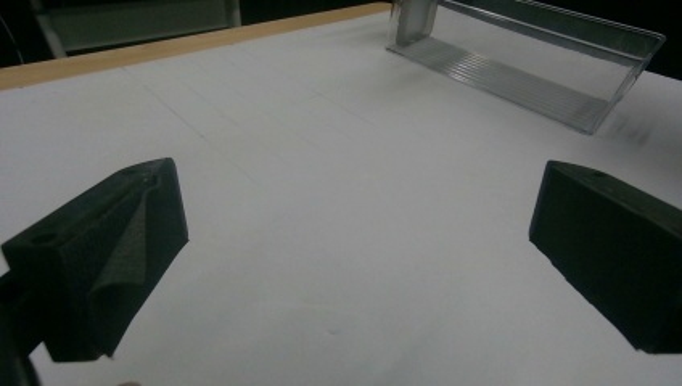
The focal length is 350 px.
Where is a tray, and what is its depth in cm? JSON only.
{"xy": [521, 76], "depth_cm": 42.4}
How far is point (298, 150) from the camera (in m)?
0.268
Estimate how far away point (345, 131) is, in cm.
29.4
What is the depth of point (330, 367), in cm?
15.2
